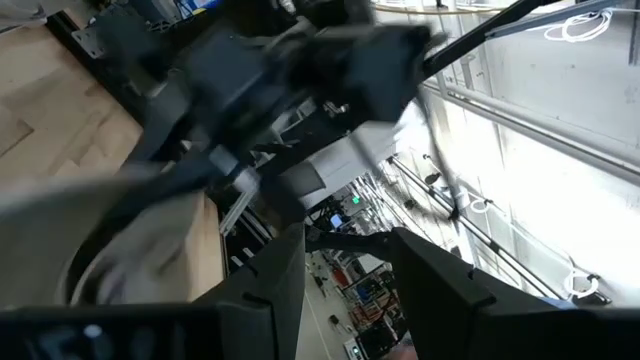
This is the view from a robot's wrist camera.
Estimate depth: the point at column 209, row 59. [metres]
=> 0.182
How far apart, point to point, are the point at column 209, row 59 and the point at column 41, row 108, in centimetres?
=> 51.6
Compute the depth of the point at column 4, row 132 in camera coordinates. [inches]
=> 16.2
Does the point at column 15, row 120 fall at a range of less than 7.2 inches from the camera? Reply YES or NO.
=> NO
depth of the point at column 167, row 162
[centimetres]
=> 22.5
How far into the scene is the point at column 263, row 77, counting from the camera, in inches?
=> 7.6
